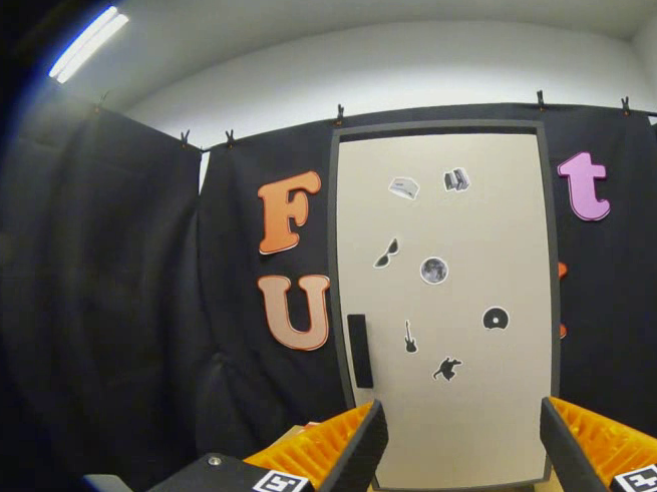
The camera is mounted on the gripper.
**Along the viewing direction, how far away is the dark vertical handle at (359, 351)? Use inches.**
19.0

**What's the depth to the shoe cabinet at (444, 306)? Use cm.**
46.3

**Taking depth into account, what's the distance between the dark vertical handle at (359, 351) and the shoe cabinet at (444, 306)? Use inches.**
6.1

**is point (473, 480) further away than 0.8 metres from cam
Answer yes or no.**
No

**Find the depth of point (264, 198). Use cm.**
124.5

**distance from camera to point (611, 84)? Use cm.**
98.6

